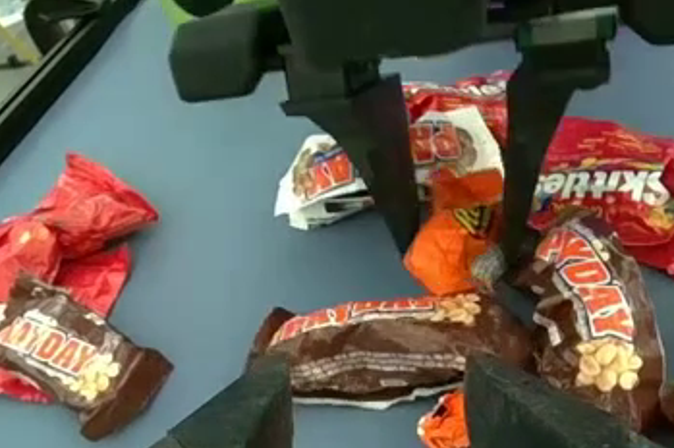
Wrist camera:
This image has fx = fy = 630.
With the gripper at the image centre, which of its sides is less likely to bump the dark brown candy at (53,342), left or right?
right
Sideways bump of the dark brown candy at (53,342) with the gripper: trailing edge is right or left, camera view?
right
